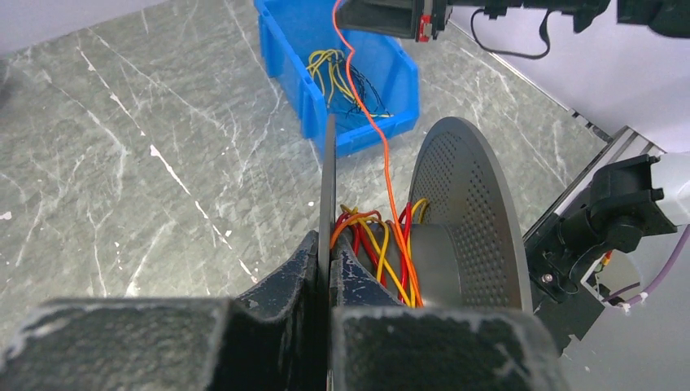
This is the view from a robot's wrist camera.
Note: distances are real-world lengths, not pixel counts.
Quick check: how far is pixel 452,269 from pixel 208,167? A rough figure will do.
around 403 millimetres

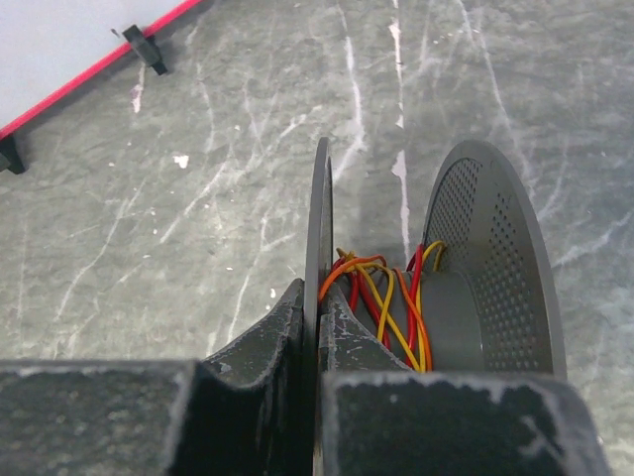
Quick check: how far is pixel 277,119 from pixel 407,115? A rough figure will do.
around 105 millimetres

